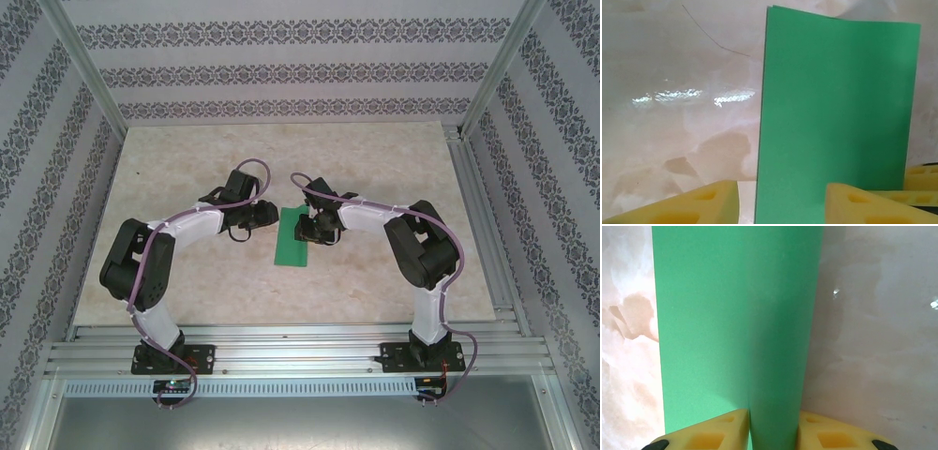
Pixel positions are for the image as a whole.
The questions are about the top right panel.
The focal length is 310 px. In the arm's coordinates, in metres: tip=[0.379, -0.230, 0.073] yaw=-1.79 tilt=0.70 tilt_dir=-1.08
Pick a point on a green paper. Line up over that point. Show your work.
Green paper: pixel (836, 129)
Spot straight below the gripper: (716, 155)
Gap right in the picture ≈ 0.061 m
Gap up in the picture ≈ 0.010 m
Picture right, in the arm's axes = (cos(yaw), sin(yaw)) = (cos(-1.79), sin(-1.79)) = (-0.217, -0.976)
Picture up, in the arm's axes = (-sin(yaw), cos(yaw)) = (0.976, -0.217)
Move = gap right * picture right + gap up * picture up = 0.061 * (-0.217, -0.976) + 0.010 * (0.976, -0.217) = (-0.003, -0.062) m
Goal = tip + move = (0.379, -0.230) + (-0.003, -0.062) = (0.376, -0.292) m
Distance to move = sqrt((-0.003)^2 + (-0.062)^2) = 0.062 m
Lined up before the move (within 0.02 m)? 0.062 >= 0.02, so no
